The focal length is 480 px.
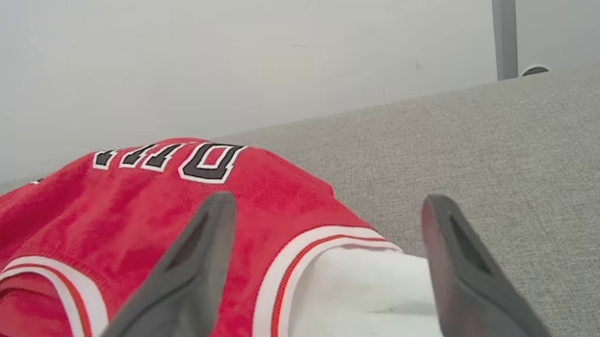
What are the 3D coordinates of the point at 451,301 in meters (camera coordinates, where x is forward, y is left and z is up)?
(0.082, -0.026, -0.023)

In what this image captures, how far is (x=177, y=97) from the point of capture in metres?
0.65

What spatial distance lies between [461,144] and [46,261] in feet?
0.85

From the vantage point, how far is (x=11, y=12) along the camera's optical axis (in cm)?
60.2

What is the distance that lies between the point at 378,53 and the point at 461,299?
0.55 metres

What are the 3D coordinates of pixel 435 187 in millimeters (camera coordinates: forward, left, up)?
(297, -85, -12)

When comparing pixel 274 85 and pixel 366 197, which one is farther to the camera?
pixel 274 85

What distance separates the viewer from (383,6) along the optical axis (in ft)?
1.87

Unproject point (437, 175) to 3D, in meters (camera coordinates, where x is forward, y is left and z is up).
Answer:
(0.305, -0.089, -0.005)

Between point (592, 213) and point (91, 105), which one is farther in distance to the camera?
point (91, 105)

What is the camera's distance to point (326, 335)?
0.648 feet

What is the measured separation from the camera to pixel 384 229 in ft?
0.91

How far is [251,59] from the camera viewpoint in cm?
61.3

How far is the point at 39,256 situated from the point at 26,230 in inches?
1.31

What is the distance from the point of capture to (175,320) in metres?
0.08

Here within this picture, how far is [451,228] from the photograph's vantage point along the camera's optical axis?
9.2 cm

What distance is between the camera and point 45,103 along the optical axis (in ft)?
2.18

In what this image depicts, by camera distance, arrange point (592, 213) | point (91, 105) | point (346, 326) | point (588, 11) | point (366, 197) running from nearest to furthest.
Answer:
point (346, 326)
point (592, 213)
point (366, 197)
point (588, 11)
point (91, 105)

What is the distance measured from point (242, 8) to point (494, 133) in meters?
0.37

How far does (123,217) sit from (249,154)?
73 mm

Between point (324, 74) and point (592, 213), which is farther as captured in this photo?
point (324, 74)

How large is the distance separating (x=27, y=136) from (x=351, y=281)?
0.65 metres

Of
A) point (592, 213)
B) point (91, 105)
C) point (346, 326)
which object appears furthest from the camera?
point (91, 105)
